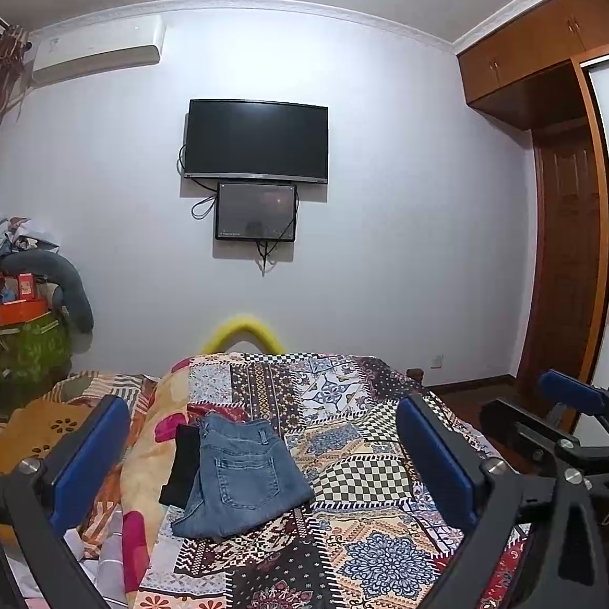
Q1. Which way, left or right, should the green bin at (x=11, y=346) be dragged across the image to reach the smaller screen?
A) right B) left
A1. A

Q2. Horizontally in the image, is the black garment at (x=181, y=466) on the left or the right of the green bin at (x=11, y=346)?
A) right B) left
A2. A

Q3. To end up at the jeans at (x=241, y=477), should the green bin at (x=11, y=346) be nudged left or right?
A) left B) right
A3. B

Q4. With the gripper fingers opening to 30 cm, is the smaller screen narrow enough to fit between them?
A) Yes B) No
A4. B

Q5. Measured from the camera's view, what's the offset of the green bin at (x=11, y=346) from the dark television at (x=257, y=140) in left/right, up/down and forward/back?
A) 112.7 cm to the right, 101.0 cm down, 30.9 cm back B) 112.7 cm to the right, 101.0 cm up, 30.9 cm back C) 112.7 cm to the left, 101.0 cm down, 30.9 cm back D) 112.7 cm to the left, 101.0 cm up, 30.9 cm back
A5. C

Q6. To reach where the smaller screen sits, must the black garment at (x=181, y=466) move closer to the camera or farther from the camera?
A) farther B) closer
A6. A

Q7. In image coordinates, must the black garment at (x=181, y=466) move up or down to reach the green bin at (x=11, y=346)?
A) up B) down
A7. A

